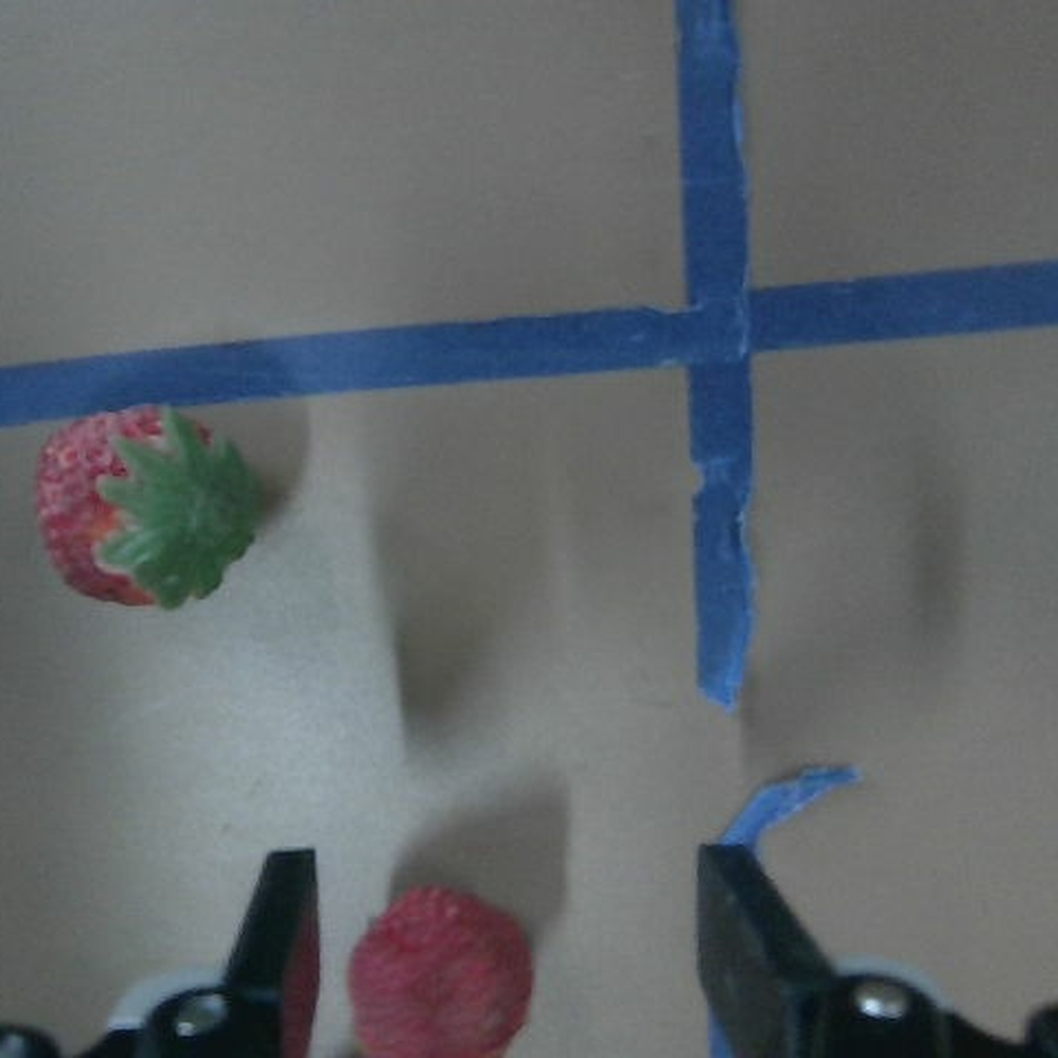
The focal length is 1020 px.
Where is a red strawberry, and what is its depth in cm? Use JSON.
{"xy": [439, 970], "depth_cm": 17.2}
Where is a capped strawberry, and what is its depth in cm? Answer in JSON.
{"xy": [146, 510], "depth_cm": 14.5}
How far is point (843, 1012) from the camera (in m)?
0.107
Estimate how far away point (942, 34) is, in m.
0.150
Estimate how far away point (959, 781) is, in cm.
17.2
